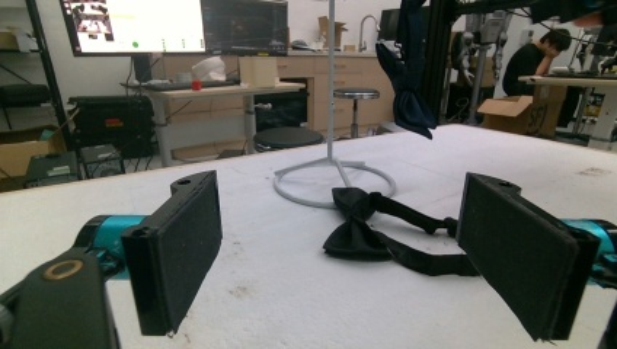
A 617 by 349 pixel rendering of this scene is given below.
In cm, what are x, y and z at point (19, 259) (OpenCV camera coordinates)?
(-20.6, 6.1, 22.4)

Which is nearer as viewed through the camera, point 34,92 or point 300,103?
point 34,92

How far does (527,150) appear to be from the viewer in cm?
50.9

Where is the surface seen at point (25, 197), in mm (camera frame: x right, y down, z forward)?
(-292, 23, 323)

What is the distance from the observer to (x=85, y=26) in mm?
1318

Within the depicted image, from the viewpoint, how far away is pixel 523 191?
1.148ft

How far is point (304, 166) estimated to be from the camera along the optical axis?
0.415m

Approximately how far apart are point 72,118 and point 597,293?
2.814 metres

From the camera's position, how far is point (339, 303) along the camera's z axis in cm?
18.7

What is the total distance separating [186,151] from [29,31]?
1.320 m

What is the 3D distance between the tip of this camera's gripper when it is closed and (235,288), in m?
0.120

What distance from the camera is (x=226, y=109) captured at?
8.124 feet

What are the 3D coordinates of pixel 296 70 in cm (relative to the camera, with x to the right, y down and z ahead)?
(-11.1, -90.3, 274.3)

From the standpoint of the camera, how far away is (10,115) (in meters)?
2.277

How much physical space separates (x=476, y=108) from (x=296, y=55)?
6.544ft

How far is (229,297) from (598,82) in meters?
1.989

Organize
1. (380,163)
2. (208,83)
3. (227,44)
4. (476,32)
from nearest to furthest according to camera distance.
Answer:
(380,163) < (208,83) < (227,44) < (476,32)

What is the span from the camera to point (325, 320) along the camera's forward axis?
0.572 feet

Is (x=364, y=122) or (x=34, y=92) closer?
(x=34, y=92)

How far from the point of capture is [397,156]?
0.472 metres

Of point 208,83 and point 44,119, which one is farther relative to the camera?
point 44,119

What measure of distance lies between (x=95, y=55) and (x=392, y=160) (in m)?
1.486

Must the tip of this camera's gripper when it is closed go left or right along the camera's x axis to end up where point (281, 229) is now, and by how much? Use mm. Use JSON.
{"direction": "left", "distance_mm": 33}

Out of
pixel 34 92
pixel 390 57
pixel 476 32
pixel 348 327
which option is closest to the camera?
pixel 348 327

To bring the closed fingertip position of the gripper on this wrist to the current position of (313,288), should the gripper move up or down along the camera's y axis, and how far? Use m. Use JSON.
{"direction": "down", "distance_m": 0.064}

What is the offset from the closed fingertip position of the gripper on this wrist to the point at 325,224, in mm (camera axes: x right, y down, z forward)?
(5, 36, 162)

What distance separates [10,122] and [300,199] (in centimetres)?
295.5
